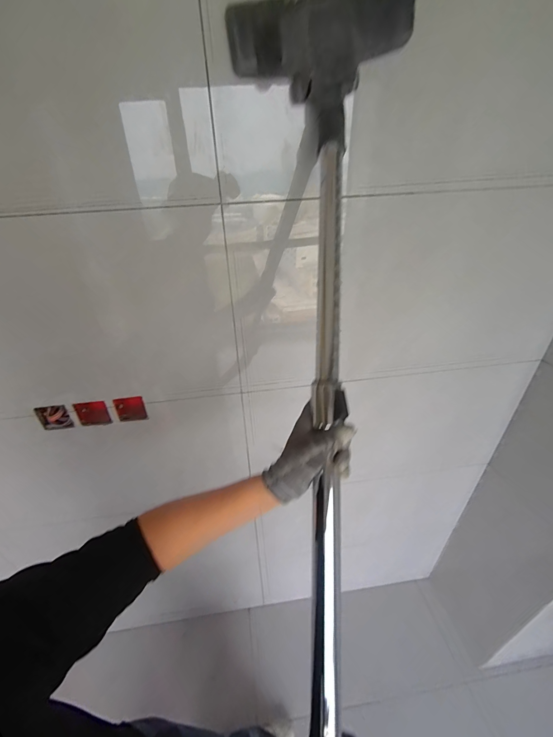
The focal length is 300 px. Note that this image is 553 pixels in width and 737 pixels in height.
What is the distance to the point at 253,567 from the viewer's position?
4.679 ft

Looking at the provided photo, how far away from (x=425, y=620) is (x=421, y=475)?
0.75 meters

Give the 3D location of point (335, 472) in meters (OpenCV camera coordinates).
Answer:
(0.072, 0.130, 0.378)

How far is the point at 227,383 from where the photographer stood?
74.3 centimetres

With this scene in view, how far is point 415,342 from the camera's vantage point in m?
0.75

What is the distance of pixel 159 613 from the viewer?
52.90 inches

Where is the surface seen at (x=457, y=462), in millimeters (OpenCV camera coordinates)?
(592, 312, 1018)

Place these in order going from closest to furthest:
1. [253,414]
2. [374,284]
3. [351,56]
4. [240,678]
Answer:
[351,56]
[374,284]
[253,414]
[240,678]

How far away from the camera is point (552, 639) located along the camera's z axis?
1318mm

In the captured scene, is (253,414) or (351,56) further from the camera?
(253,414)

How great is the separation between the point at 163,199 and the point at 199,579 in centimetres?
158.2

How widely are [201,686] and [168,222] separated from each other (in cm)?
168.8

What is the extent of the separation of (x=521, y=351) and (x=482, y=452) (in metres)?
0.36

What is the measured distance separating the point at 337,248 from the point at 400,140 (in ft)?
0.95

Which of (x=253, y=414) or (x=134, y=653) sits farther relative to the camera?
(x=134, y=653)

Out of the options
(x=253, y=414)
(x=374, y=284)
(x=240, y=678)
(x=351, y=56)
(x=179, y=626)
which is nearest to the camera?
(x=351, y=56)

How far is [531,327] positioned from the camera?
77.8 centimetres

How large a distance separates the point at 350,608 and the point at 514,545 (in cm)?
84.8

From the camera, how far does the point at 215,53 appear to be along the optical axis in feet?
1.49

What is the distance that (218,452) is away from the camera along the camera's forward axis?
2.685ft

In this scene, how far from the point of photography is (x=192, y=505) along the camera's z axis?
409 mm

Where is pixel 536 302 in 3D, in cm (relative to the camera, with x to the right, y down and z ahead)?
(60.4, -15.4, 74.1)

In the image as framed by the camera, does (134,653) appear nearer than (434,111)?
No
